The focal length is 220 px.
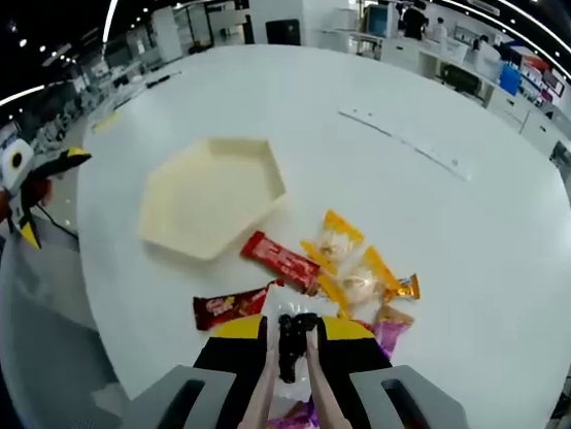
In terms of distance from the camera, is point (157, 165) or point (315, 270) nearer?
point (315, 270)

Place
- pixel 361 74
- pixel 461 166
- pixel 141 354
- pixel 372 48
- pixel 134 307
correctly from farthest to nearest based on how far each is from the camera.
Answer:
pixel 372 48, pixel 361 74, pixel 461 166, pixel 134 307, pixel 141 354

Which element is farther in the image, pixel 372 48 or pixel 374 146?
pixel 372 48

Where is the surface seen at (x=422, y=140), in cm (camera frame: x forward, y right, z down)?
(35.2, 26.6, -14.8)

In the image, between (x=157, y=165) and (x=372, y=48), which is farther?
(x=372, y=48)

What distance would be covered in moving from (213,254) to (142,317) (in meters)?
0.131

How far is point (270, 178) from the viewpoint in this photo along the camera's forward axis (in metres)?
0.296

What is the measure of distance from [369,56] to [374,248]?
14.309 ft

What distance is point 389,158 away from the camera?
32.3 cm

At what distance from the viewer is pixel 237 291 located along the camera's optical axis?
0.217 m

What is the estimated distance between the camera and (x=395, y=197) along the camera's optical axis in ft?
0.895

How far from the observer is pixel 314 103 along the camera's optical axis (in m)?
0.454

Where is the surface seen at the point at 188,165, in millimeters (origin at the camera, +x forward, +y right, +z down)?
(330, -161, -81)

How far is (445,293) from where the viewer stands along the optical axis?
0.610ft

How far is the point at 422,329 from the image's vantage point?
0.169 meters

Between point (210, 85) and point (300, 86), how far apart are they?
334 mm

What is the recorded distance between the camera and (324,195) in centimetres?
28.5

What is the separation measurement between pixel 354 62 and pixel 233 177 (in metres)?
0.779

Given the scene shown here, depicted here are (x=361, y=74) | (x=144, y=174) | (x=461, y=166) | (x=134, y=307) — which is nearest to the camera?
(x=134, y=307)

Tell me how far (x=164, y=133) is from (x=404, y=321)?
23.02 inches

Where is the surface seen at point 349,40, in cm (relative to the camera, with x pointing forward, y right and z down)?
(215.4, 82.9, -235.1)

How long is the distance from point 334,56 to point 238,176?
84.8cm

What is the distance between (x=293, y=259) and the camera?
0.730ft
